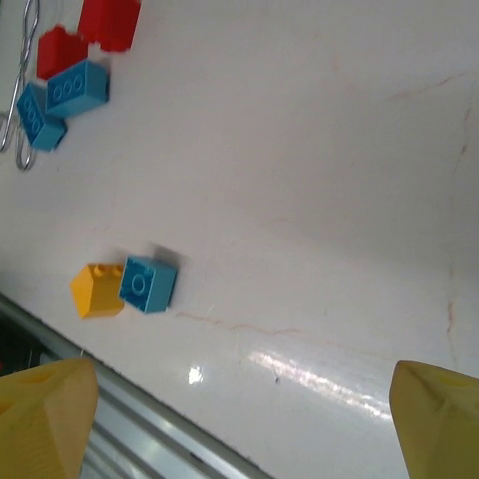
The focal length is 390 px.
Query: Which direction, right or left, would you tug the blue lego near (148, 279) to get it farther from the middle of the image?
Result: left
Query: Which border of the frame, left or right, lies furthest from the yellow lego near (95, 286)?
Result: right
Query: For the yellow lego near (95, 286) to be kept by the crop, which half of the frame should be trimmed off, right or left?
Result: right
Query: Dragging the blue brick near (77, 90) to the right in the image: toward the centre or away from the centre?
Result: toward the centre
